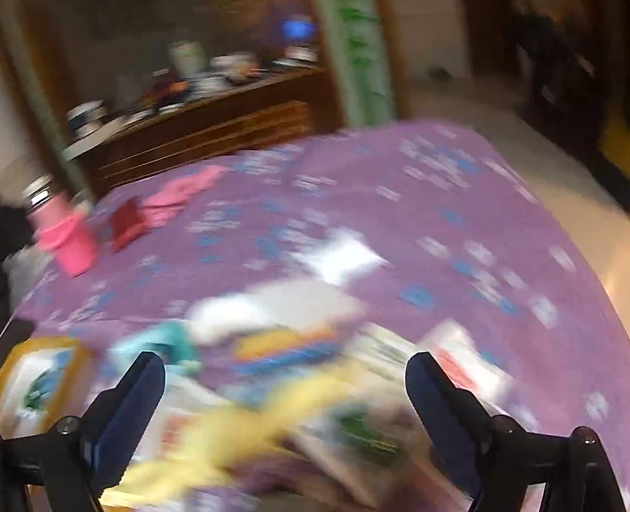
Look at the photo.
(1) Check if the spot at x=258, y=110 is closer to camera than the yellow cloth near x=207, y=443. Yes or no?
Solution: no
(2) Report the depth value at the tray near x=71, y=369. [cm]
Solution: approximately 26.5 cm
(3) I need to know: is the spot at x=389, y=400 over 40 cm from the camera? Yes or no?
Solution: no
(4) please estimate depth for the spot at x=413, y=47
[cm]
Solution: approximately 348.2 cm
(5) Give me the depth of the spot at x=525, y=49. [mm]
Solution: approximately 1991 mm
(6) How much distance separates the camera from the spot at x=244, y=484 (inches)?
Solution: approximately 7.0 in
